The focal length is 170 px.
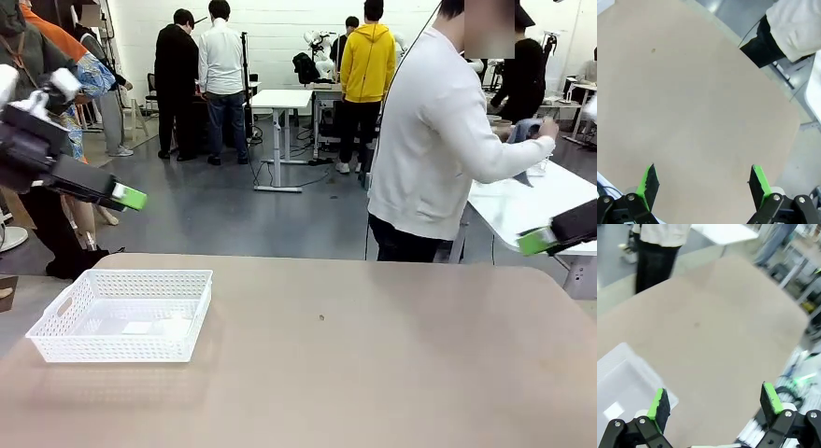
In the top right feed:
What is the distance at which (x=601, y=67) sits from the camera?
397 millimetres

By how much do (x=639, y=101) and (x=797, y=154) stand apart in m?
1.93

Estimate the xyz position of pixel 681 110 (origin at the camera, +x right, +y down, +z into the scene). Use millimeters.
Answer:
(-76, -5, 463)

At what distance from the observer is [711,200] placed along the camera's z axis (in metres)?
0.44

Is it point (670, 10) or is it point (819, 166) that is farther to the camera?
point (819, 166)

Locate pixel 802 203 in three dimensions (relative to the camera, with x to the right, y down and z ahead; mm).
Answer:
(55, 52, 77)

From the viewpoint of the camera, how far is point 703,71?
1.691ft

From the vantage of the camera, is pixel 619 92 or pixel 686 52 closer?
pixel 619 92

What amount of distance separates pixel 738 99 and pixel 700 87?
13.1cm

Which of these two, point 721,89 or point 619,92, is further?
point 721,89

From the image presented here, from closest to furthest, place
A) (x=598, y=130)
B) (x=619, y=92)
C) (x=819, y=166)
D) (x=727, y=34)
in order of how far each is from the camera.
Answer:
(x=598, y=130) → (x=619, y=92) → (x=727, y=34) → (x=819, y=166)

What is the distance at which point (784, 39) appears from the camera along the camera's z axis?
0.75m

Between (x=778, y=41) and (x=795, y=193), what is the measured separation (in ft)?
5.82

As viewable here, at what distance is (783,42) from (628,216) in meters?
0.91

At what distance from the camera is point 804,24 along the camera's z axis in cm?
59.6

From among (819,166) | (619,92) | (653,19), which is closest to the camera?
(619,92)

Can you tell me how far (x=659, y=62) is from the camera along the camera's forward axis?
1.529ft

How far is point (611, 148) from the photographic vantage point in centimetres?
37.2

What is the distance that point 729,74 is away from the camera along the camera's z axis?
0.55 m

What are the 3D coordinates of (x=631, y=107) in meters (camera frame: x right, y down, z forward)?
(-0.202, -0.013, 0.413)

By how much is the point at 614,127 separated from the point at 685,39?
34.8 centimetres

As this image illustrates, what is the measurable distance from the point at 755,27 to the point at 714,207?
2.12 meters

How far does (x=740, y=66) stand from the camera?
1.890 feet
